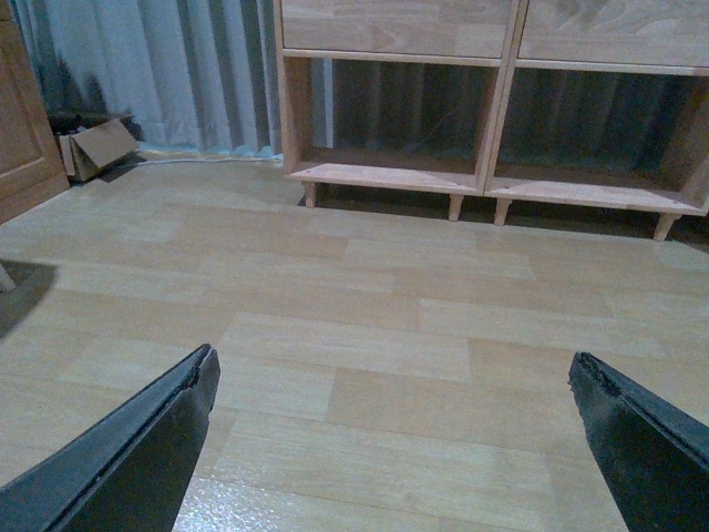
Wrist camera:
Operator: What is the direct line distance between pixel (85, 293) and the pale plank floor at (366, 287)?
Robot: 64.2 cm
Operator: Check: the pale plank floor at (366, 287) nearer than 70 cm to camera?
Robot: no
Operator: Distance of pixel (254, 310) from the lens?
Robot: 95.5 cm
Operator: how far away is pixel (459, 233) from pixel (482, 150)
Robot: 26.8 cm
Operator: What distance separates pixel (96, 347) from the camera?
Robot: 85.3 cm
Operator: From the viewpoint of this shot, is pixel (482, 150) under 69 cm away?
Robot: no
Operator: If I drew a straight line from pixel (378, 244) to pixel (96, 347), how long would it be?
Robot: 70.7 cm
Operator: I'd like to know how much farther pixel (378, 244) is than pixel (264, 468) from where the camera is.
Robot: 56.4 cm
